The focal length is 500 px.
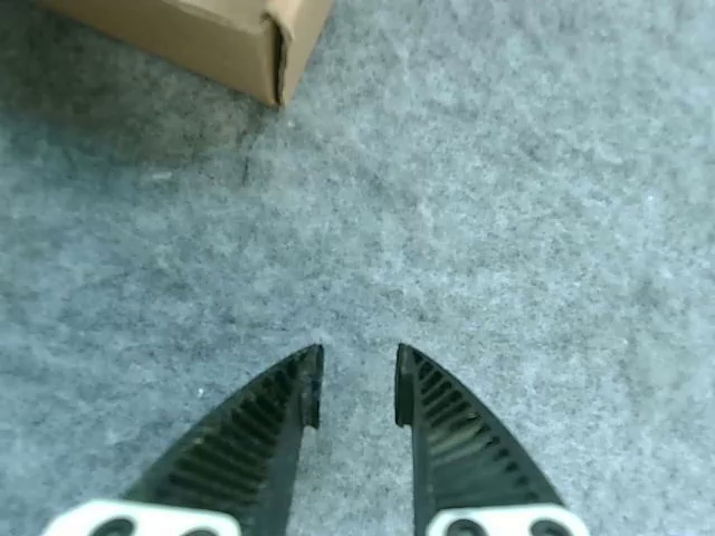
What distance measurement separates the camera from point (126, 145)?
131mm

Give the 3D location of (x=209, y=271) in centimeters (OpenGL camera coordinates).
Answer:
(-4.2, -0.1, -13.1)

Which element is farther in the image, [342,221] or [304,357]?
[342,221]

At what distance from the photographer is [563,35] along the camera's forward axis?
153 millimetres

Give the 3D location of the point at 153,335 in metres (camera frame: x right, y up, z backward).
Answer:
(-0.054, -0.017, -0.127)

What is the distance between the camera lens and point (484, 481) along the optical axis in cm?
8.3

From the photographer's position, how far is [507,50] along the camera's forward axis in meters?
0.149

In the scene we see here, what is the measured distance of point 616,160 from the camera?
0.151 m

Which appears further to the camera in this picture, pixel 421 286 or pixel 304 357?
pixel 421 286

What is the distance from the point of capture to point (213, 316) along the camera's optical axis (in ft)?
0.425

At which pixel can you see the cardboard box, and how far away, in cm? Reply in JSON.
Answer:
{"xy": [225, 38], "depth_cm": 10.4}

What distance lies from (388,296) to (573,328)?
2.13 inches

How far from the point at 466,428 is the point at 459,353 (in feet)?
0.145

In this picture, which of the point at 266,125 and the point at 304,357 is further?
the point at 266,125

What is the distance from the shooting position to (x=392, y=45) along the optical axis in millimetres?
144

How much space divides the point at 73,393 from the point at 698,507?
17.2cm

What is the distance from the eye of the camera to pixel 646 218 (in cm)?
15.0

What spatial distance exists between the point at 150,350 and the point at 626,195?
0.458 feet
